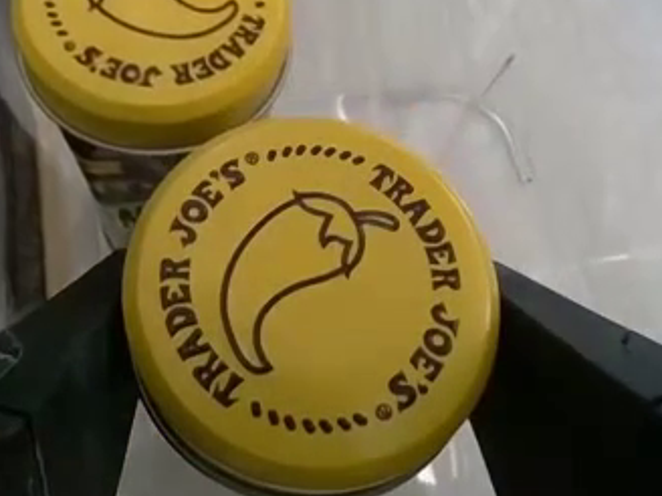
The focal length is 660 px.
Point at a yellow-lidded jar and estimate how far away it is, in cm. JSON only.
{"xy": [307, 303], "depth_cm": 8.3}
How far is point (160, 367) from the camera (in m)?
0.079
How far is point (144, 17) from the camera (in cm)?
10.2
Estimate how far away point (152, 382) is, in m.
0.079
